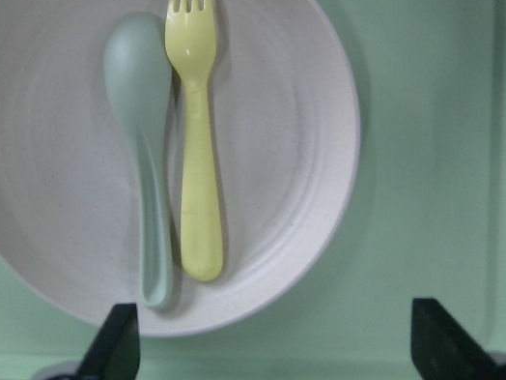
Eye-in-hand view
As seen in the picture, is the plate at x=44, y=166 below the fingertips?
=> No.
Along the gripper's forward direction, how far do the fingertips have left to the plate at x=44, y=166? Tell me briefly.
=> The plate at x=44, y=166: 8.7cm.
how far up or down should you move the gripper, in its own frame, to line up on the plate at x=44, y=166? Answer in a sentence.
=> It's 4.0cm up in the gripper's frame.
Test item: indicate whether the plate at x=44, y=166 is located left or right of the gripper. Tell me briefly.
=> From what I can see, left.
